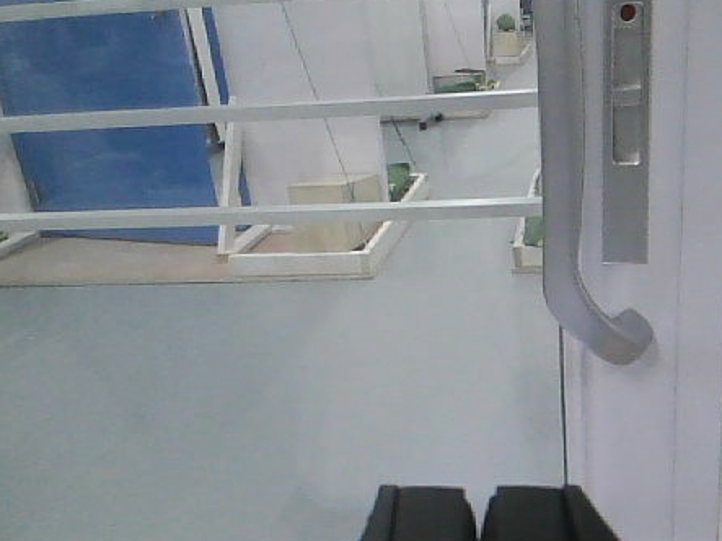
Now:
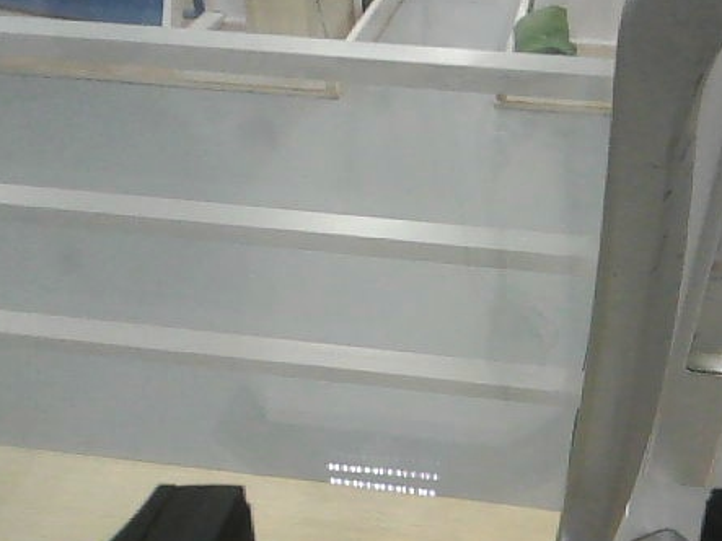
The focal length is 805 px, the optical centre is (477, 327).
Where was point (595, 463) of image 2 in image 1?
[556, 191]
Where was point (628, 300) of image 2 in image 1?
[556, 62]
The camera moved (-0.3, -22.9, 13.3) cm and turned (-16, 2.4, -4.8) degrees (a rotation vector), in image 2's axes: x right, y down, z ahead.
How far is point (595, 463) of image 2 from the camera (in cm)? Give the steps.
In image 1: (556, 191)
Lens distortion: small
Without the rotation = (556, 191) rotated by (16, -2.4, 4.8) degrees = (550, -51)
Disparity in y = -51 - 463 = -514 px
Pixels from centre = -51 - 327 = -378 px
Depth = (focal length × move down - pixels from centre × move ahead) / disparity = (805 × (-22.9) - (-378) × 13.3) / (-514) = (-18434.5 - (-5027.4)) / (-514) = -13407.1 / (-514) = 26.1 cm
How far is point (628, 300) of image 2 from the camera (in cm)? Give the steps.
In image 1: (556, 62)
Lens distortion: small
Without the rotation = (556, 62) rotated by (16, -2.4, 4.8) degrees = (566, -211)
Disparity in y = -211 - 300 = -511 px
Pixels from centre = -211 - 327 = -538 px
Depth = (focal length × move down - pixels from centre × move ahead) / disparity = (805 × (-22.9) - (-538) × 13.3) / (-511) = (-18434.5 - (-7155.4)) / (-511) = -11279.1 / (-511) = 22.1 cm
